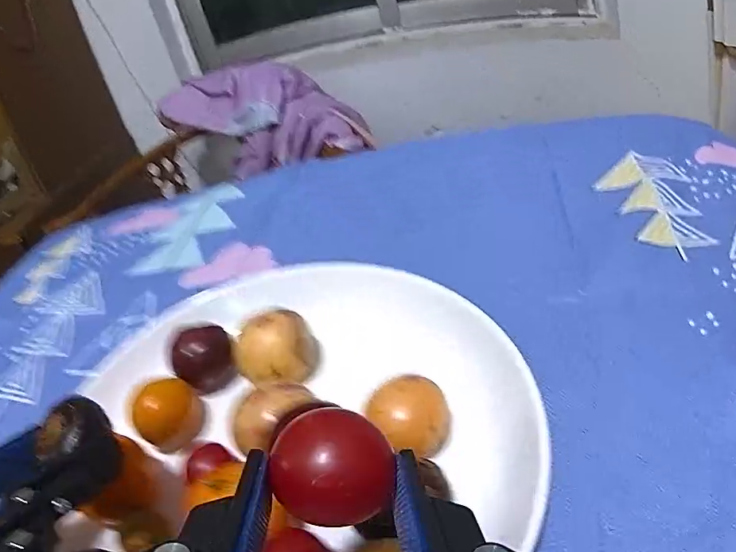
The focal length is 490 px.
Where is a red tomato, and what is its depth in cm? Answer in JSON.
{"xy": [332, 467], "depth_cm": 11.5}
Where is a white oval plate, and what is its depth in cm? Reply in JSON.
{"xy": [380, 324], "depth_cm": 27.4}
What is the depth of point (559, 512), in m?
0.19
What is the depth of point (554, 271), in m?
0.29
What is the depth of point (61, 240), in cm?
56.1
